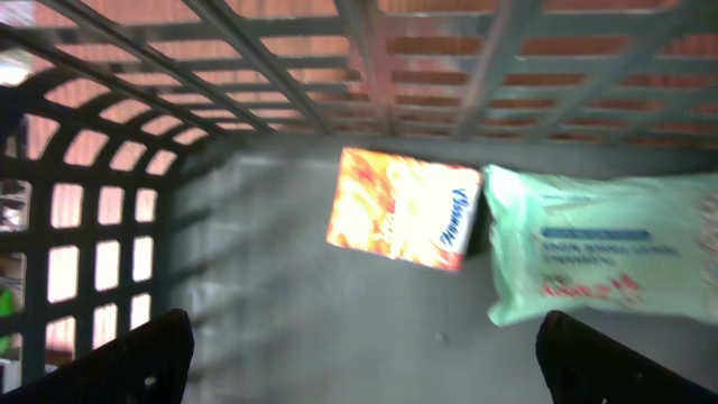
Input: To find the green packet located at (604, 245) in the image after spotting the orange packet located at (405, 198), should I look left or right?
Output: right
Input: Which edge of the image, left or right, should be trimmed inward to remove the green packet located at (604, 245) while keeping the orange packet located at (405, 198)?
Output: right
